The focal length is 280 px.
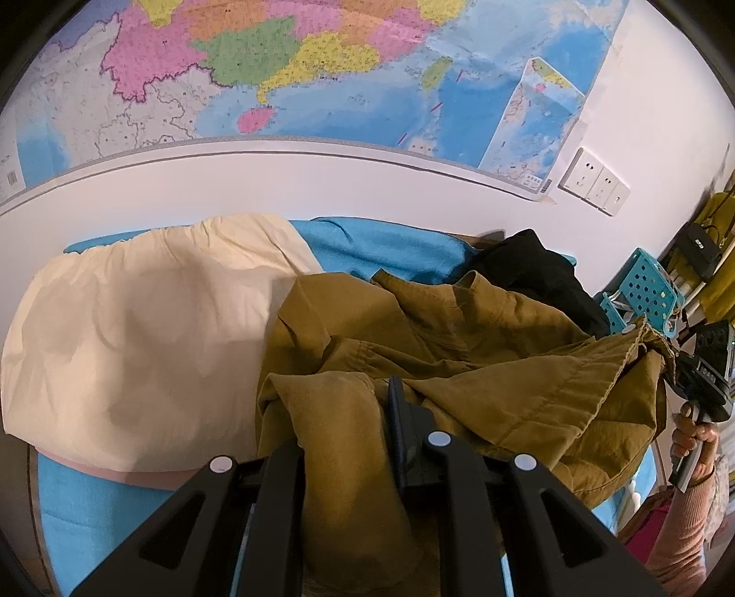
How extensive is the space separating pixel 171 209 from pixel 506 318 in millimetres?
421

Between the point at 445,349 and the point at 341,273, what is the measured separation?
0.142m

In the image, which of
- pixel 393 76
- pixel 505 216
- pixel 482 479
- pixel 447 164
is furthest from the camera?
pixel 505 216

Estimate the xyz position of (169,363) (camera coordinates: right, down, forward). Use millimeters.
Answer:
(-123, 31, 139)

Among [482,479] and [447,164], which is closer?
[482,479]

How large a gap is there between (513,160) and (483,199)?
74 millimetres

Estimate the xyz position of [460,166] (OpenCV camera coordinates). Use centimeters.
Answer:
(11.2, -17.9, 29.6)

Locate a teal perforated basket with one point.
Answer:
(648,289)

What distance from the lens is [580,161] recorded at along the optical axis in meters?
0.295

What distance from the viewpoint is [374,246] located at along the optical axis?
351 mm

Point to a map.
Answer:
(321, 69)

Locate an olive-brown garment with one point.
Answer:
(459,358)

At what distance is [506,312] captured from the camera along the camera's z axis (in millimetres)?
320

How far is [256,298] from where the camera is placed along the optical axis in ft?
0.612

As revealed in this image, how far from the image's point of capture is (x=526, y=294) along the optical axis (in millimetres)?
347

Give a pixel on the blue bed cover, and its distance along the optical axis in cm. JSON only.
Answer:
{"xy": [381, 243], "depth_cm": 35.2}

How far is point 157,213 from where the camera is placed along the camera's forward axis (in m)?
0.240

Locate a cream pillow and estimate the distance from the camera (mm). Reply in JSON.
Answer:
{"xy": [137, 340], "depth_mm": 137}

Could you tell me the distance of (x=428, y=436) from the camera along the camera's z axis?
0.081 meters

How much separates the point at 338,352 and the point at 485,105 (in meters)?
0.299

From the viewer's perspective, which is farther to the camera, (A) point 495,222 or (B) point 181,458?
(A) point 495,222

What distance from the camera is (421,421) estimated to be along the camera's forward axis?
0.305 feet
